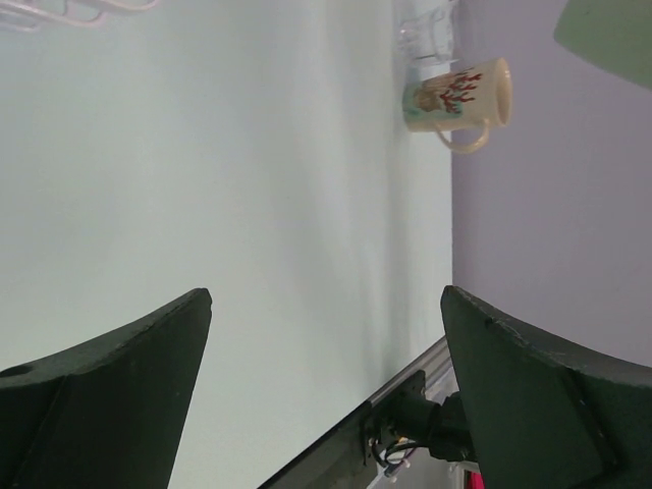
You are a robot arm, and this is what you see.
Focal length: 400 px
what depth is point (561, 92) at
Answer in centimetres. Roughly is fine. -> Maybe 69 cm.
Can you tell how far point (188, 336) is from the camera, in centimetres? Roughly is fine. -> The depth is 13 cm.
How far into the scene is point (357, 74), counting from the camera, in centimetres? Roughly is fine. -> About 50 cm from the camera.
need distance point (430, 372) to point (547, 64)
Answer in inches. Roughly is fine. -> approx 23 in
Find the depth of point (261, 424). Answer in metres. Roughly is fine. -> Around 0.40 m.
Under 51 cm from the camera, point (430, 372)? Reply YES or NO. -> NO
